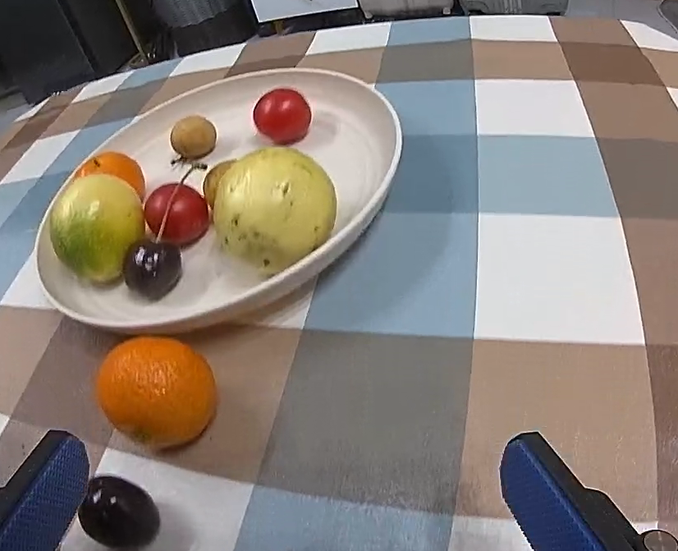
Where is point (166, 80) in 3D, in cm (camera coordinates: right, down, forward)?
(-17.7, -20.6, 47.8)

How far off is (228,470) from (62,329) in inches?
5.79

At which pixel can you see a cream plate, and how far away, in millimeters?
(206, 318), 208 millimeters

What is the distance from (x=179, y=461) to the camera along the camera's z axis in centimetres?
19.3

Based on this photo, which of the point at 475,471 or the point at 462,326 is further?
the point at 462,326

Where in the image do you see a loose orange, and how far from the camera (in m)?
(157,392), 0.173 m

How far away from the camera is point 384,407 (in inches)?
7.56

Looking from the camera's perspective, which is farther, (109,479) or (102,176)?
(102,176)

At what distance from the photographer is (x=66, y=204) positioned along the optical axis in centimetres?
23.9

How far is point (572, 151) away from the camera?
0.271 metres

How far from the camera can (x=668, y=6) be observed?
5.254ft

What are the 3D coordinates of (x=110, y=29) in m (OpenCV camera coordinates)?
(-1.022, -1.151, 1.946)

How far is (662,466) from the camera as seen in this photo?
14.8 cm

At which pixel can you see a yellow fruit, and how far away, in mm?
(276, 211), 208 mm

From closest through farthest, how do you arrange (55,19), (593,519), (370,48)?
(593,519)
(370,48)
(55,19)

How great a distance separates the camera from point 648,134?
269 millimetres

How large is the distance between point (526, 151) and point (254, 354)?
0.193 m

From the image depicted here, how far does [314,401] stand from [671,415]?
0.480 feet

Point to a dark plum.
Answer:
(117,511)

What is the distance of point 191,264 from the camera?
26.5cm

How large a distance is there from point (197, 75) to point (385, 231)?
319mm
